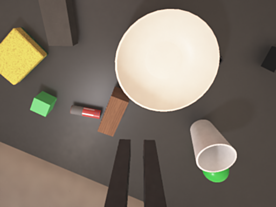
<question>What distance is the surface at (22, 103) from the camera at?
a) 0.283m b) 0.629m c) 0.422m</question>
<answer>c</answer>
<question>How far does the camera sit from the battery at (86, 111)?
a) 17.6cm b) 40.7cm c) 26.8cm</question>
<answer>b</answer>
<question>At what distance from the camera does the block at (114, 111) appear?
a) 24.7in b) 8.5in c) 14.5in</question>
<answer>c</answer>
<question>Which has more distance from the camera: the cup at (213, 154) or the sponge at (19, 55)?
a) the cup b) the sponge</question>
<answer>a</answer>
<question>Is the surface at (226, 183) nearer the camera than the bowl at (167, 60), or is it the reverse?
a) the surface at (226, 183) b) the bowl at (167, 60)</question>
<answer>b</answer>
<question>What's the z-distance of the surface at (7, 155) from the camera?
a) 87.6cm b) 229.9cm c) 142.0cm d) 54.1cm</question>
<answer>d</answer>
